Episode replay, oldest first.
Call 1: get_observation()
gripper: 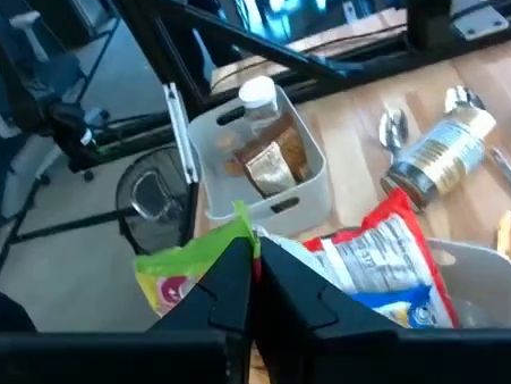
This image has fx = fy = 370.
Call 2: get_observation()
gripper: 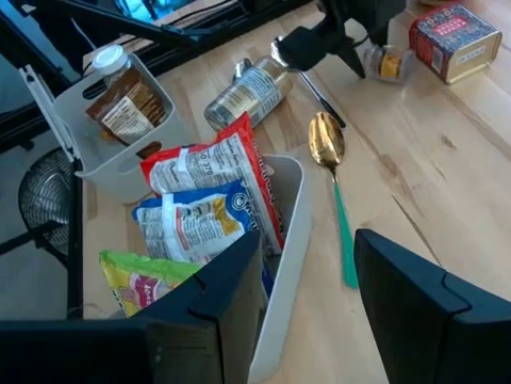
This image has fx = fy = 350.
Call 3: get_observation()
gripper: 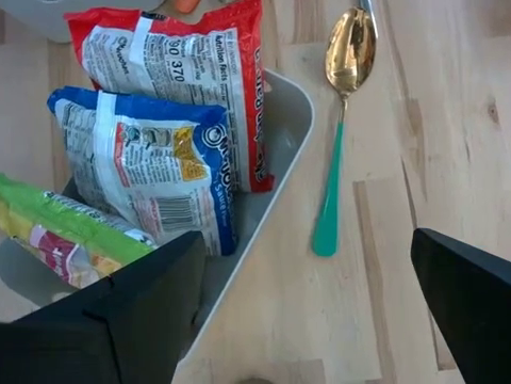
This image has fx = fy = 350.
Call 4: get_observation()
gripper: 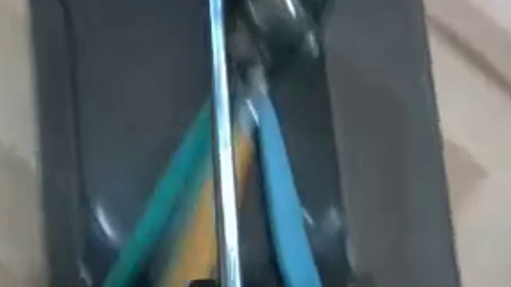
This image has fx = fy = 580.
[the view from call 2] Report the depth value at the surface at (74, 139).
By my estimate, the surface at (74, 139) is 0.49 m from the camera.
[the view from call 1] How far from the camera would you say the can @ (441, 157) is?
The can @ (441, 157) has a depth from the camera of 0.37 m.
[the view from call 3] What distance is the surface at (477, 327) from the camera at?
The surface at (477, 327) lies at roughly 0.08 m from the camera.
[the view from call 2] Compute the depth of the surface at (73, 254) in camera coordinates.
The distance from the camera to the surface at (73, 254) is 0.45 m.
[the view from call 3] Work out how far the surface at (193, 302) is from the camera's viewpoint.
The surface at (193, 302) is at a depth of 0.10 m.
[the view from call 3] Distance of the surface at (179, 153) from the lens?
The camera sees the surface at (179, 153) at a depth of 0.21 m.
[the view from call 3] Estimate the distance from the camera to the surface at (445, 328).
From the lens, the surface at (445, 328) is about 0.09 m away.
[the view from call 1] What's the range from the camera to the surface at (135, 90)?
The distance between the lens and the surface at (135, 90) is 2.64 m.
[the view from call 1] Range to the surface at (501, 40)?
Relative to the camera, the surface at (501, 40) sits at a depth of 0.52 m.
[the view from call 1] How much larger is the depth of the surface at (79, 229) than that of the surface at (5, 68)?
The surface at (79, 229) is farther from the camera than the surface at (5, 68) by 1.33 m.
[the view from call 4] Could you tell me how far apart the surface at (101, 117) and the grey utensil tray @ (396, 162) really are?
The estimated distance from the grey utensil tray @ (396, 162) to the surface at (101, 117) is 0.14 m.
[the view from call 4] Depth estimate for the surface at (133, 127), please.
The surface at (133, 127) appears at a camera distance of 0.27 m.
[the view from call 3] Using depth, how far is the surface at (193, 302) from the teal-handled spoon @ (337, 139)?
Between the surface at (193, 302) and the teal-handled spoon @ (337, 139), the distance is 0.22 m.
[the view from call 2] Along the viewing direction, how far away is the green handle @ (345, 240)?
The green handle @ (345, 240) appears at a camera distance of 0.34 m.
